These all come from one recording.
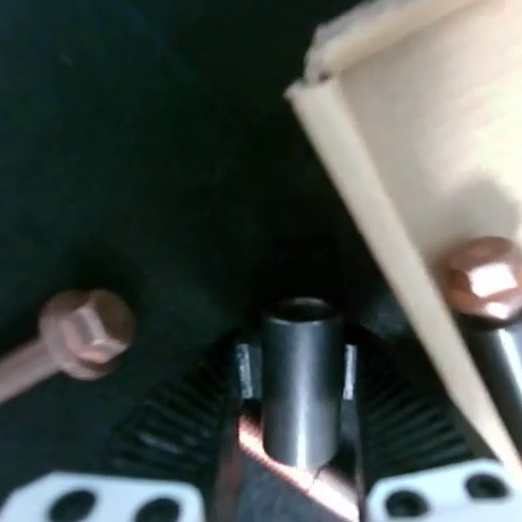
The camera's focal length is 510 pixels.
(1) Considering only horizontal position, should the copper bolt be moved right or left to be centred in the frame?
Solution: right
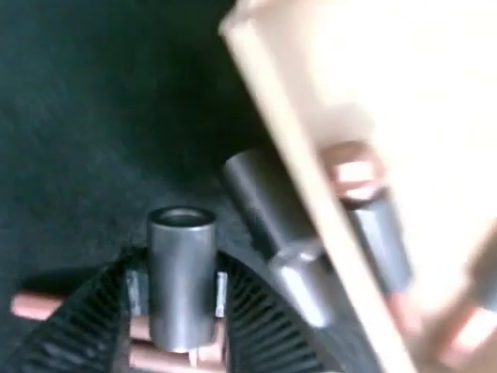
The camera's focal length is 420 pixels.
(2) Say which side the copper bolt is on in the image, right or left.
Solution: left
